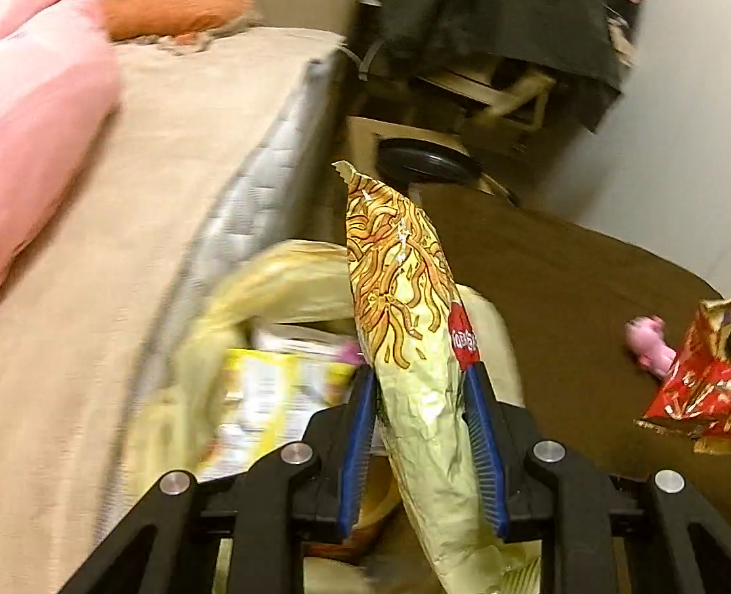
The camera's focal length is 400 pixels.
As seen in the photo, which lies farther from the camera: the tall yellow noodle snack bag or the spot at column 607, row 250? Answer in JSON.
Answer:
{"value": "spot at column 607, row 250"}
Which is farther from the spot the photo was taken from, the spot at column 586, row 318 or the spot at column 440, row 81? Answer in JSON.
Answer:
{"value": "spot at column 440, row 81"}
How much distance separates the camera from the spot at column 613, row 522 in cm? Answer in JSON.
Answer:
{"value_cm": 5.8}
